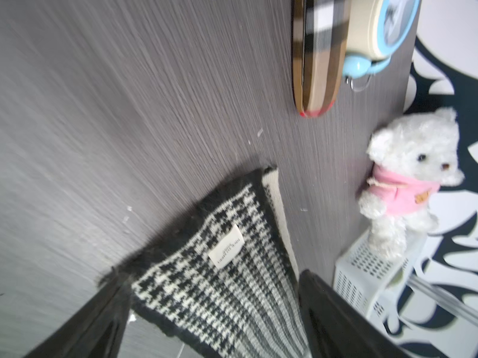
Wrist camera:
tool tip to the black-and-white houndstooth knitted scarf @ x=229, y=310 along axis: 12.4 centimetres
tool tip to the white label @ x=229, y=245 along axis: 13.0 centimetres
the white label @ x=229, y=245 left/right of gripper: Right
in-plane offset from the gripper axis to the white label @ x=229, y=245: Right by 2.5 centimetres, then down by 10.7 centimetres
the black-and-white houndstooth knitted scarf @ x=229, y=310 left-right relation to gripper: Right
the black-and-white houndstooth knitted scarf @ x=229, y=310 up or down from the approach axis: Down
